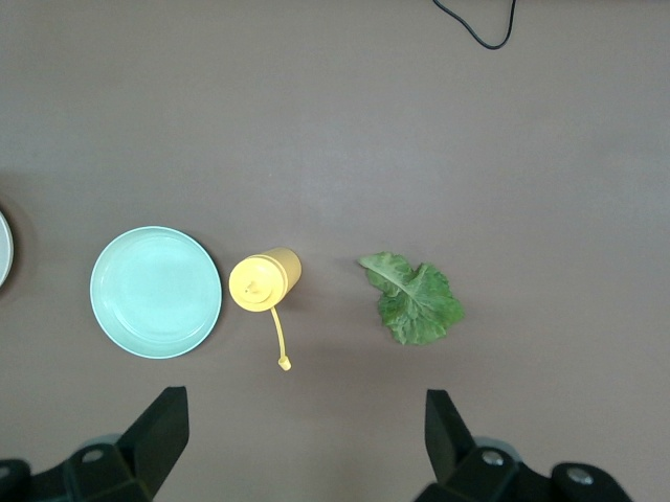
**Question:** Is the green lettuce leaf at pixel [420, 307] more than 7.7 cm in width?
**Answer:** yes

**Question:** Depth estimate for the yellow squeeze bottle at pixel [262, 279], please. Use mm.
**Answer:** Depth: 445 mm.

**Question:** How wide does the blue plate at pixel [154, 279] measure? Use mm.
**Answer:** It's about 197 mm across.

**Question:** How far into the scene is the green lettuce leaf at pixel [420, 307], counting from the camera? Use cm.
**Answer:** I'd estimate 59.6 cm.

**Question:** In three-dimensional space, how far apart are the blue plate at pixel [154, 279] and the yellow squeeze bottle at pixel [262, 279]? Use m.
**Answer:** ~0.259 m

